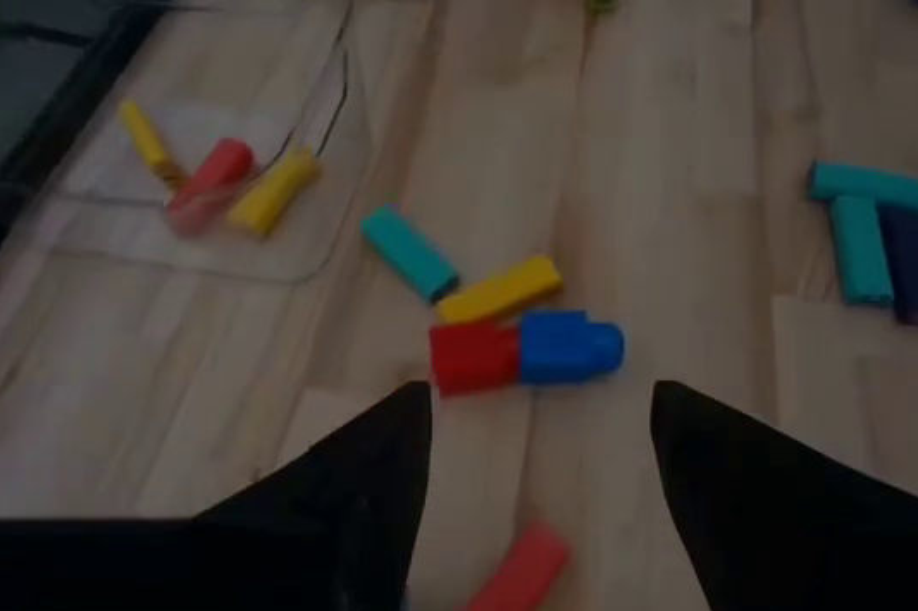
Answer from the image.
Considering only the image's vertical axis, the way the small blue block @ column 856, row 224 lies from the red block @ column 472, row 346 is up.
The small blue block @ column 856, row 224, when compared with the red block @ column 472, row 346 in the photo, sits on the right.
